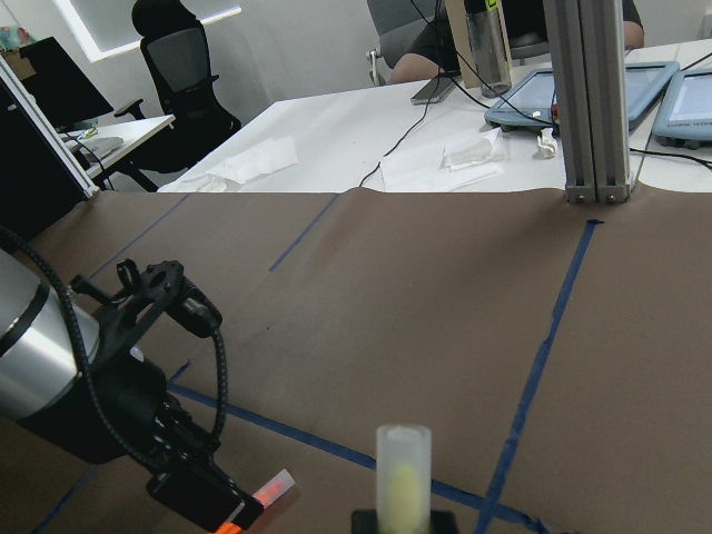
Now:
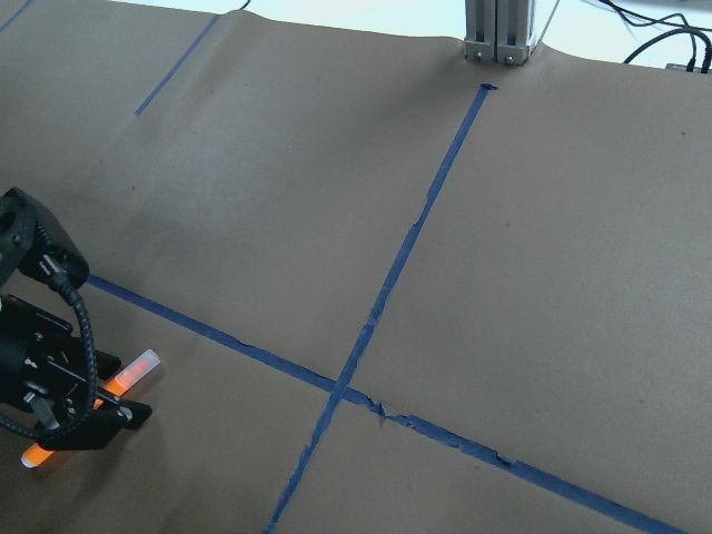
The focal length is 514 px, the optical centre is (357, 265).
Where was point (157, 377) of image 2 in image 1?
[292, 498]
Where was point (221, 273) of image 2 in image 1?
[353, 396]
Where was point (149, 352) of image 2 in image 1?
[284, 472]
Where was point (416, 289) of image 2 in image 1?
[557, 402]
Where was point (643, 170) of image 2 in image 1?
out of view
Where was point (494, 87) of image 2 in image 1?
[601, 221]
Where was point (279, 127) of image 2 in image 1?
[399, 270]
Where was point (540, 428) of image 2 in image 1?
out of view
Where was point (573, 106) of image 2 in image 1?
[684, 230]
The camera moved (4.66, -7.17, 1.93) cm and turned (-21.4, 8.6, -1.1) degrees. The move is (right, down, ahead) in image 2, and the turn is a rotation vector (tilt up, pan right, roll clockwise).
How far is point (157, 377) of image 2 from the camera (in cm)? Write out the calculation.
In image 1: (292, 498)
Lens distortion: small
Corrected for the turn = (292, 498) rotated by (21.4, -8.6, 1.1) degrees = (218, 293)
Shift in y = 293 − 377 = -84 px
Pixels from centre = 293 − 265 = 28 px
Depth = (focal length × move down − pixels from centre × move ahead) / shift = (514 × (-7.17) − 28 × 1.93) / (-84) = (-3685.38 − 54.04) / (-84) = -3739.42 / (-84) = 44.5 cm
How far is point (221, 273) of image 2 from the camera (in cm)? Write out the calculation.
In image 1: (353, 396)
Lens distortion: small
Corrected for the turn = (353, 396) rotated by (21.4, -8.6, 1.1) degrees = (275, 200)
Shift in y = 200 − 273 = -73 px
Pixels from centre = 200 − 265 = -65 px
Depth = (focal length × move down − pixels from centre × move ahead) / shift = (514 × (-7.17) − (-65) × 1.93) / (-73) = (-3685.38 − (-125.45)) / (-73) = -3559.93 / (-73) = 48.8 cm
